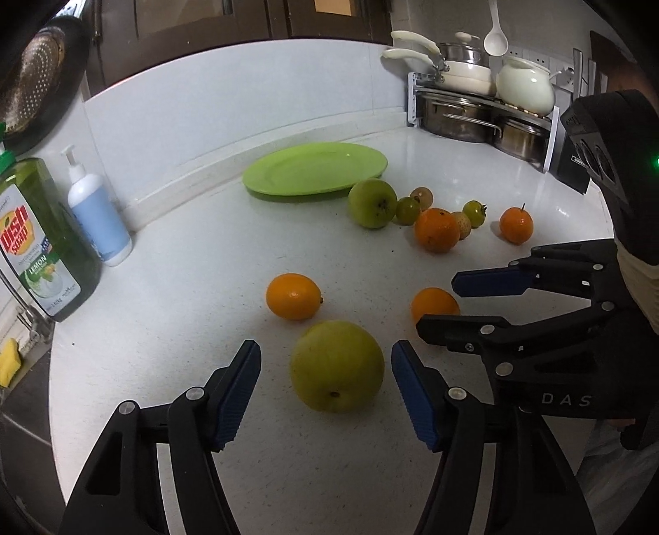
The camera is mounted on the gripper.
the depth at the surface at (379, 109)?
That's 54 centimeters.
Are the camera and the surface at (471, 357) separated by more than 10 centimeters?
yes
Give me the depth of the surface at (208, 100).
About 31 centimeters from the camera.
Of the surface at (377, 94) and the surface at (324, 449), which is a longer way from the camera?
Farther: the surface at (377, 94)
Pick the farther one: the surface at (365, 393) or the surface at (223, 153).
It would be the surface at (223, 153).
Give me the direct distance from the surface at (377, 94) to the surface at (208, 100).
Straight line: 42 centimeters.
